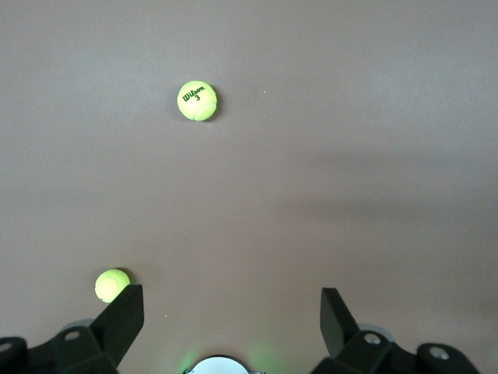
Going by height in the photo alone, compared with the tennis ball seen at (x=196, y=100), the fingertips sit lower.
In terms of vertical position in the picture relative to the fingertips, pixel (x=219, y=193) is further up.
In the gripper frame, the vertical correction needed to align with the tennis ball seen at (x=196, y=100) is 18.3 cm up.
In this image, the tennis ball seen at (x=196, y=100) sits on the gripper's left.
